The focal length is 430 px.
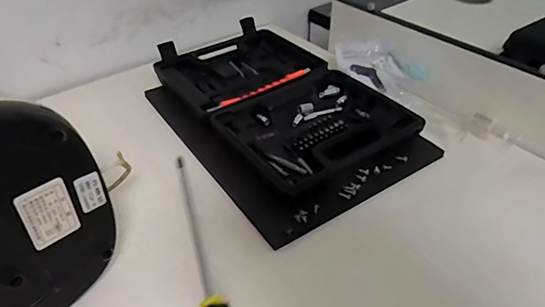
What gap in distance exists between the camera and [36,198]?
308 millimetres

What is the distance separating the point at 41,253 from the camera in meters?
0.324

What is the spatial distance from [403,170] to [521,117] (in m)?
0.160

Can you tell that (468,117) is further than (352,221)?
Yes

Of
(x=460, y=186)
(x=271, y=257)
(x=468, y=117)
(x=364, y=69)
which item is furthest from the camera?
(x=364, y=69)

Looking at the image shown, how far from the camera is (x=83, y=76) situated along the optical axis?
653mm

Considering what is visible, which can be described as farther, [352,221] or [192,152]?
[192,152]

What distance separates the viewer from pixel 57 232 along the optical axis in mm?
328

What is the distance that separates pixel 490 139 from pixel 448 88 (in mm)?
84

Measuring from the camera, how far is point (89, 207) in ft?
1.115

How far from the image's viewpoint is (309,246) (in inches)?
16.49

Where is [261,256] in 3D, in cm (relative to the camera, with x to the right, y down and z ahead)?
(-1.0, 9.8, 41.0)

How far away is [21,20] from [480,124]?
0.616m

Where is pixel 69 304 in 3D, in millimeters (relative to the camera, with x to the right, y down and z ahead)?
(-169, 125, 354)

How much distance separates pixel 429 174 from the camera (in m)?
0.498

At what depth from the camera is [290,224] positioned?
0.428 metres

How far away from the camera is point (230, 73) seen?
622 mm

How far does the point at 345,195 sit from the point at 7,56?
1.593 feet

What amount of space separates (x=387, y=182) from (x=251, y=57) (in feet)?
1.014

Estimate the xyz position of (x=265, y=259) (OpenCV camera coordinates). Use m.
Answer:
(-0.007, 0.100, 0.406)

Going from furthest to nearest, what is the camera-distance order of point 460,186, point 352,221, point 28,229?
point 460,186, point 352,221, point 28,229

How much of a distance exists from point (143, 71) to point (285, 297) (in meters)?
0.428

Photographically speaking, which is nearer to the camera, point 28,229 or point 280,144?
point 28,229
